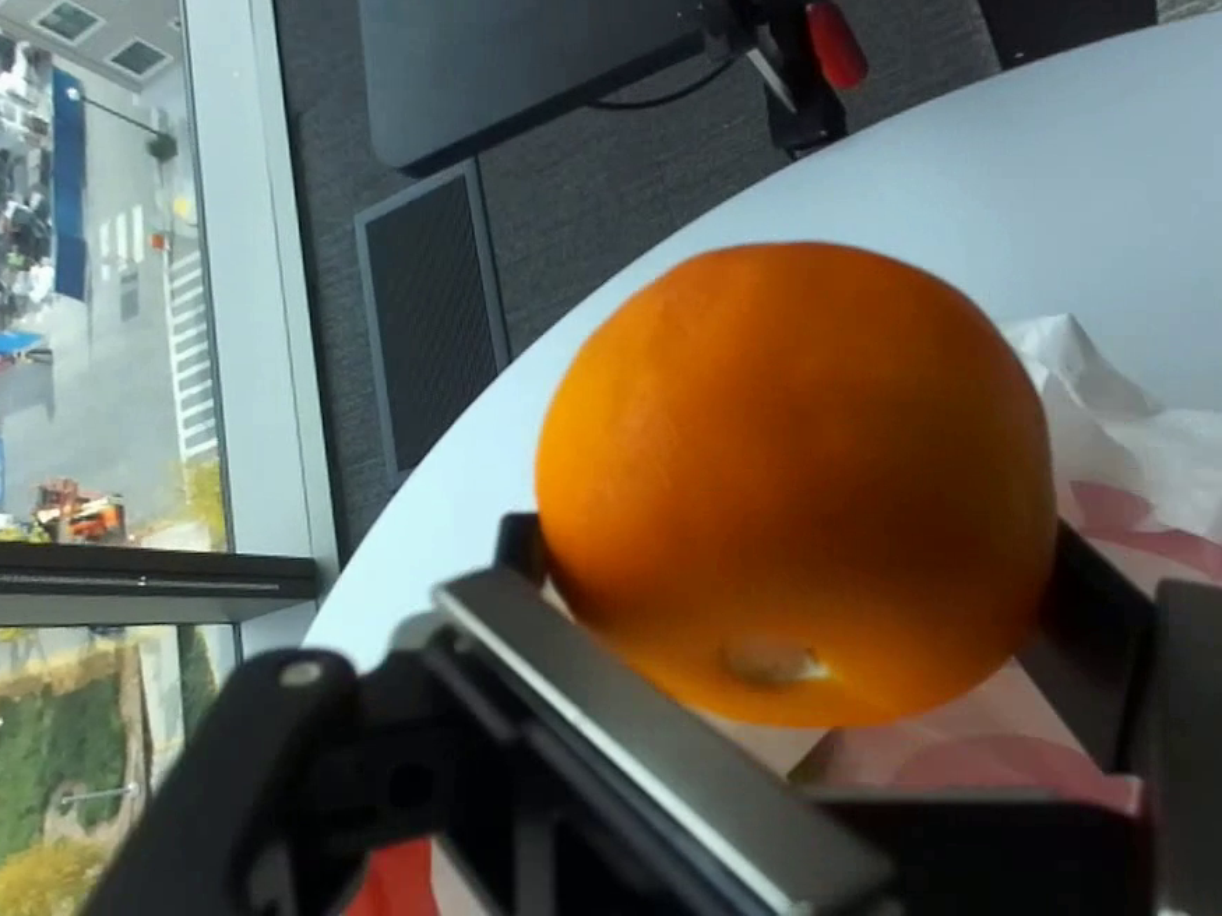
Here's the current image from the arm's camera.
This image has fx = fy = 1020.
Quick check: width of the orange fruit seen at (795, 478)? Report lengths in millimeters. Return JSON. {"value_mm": 67}
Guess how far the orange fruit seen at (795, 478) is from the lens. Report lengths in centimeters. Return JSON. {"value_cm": 12.2}
